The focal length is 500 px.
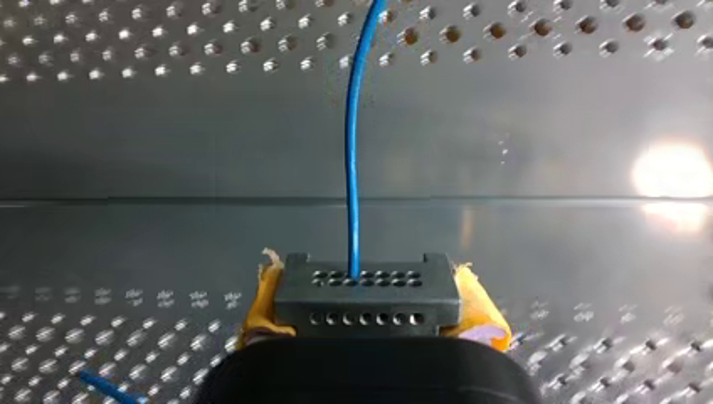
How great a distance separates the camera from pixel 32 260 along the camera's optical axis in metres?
0.298

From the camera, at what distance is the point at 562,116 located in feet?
0.772

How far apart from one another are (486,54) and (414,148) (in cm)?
5.5

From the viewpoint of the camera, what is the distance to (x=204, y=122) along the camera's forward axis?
268 mm

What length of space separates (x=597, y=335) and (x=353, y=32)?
0.188m

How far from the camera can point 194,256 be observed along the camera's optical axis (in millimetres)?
278

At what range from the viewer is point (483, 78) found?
240mm

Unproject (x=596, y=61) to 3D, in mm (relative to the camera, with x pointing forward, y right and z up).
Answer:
(230, 107, 70)

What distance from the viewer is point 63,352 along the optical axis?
0.302m

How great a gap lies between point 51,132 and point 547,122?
10.43 inches

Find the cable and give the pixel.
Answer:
[353,152]

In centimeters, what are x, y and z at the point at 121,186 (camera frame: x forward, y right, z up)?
(28.1, -13.1, 1.7)

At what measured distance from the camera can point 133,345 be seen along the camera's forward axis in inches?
11.49

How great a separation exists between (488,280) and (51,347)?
0.842ft

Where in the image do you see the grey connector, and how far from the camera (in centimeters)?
(367, 297), 11.2 centimeters

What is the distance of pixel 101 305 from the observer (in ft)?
0.960

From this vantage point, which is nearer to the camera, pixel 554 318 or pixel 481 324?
pixel 481 324

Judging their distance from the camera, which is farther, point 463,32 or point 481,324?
point 463,32

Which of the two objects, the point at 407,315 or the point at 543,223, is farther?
the point at 543,223
